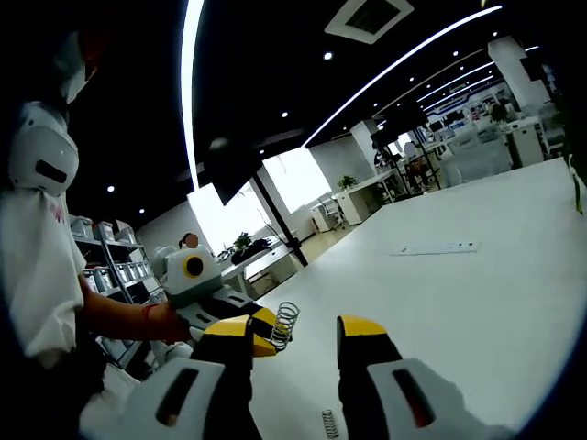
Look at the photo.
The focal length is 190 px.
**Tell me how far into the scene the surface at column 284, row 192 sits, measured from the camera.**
17.5 feet

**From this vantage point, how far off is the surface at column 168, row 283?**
0.6 feet

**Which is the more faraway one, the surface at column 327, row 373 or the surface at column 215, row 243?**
The surface at column 215, row 243

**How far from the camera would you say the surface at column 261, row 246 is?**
8.2 feet

